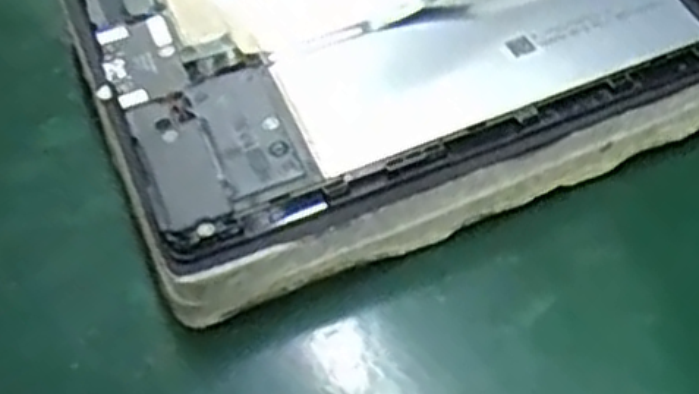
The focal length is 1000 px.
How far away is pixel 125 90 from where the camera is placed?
1.013 ft

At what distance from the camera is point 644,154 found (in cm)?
30.2

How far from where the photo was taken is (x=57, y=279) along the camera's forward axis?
30.3cm

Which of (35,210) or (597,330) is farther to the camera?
(35,210)

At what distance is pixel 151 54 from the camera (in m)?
0.315

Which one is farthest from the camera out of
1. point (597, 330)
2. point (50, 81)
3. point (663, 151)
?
point (50, 81)

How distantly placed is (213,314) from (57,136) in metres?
0.094

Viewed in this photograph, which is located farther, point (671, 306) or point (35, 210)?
point (35, 210)

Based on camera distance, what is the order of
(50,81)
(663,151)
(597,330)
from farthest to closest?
(50,81)
(663,151)
(597,330)

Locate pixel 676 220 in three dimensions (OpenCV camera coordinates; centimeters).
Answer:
(9.8, 0.7, 29.2)

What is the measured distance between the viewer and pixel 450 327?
0.274 meters

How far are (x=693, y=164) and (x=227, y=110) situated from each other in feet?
0.472

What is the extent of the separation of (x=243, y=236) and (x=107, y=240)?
0.186 feet

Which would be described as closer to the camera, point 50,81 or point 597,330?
point 597,330

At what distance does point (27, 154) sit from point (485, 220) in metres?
0.148

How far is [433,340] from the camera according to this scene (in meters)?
0.271

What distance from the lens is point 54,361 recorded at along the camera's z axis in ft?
0.947

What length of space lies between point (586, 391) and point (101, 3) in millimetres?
199

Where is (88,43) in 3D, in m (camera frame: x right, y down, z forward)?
(-0.082, -0.049, 0.329)

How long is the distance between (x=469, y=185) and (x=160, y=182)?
8.6 centimetres

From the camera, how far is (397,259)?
0.290 meters

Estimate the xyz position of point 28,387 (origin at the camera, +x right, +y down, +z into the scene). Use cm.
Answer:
(-8.5, 5.1, 28.6)

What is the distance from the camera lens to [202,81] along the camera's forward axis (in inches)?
12.04
